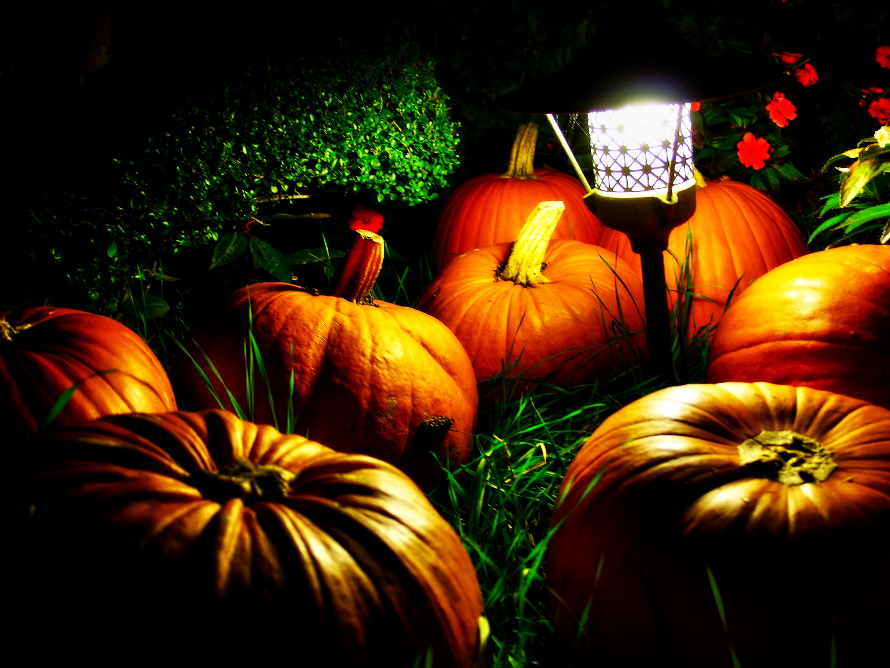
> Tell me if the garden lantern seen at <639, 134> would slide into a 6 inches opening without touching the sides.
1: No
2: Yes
1
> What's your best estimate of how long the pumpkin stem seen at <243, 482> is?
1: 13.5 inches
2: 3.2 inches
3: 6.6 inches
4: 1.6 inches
2
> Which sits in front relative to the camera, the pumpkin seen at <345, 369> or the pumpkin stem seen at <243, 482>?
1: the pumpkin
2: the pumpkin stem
2
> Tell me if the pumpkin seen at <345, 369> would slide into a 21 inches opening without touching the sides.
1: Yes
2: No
1
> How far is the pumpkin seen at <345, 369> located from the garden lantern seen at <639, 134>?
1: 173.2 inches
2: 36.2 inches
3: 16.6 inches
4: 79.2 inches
3
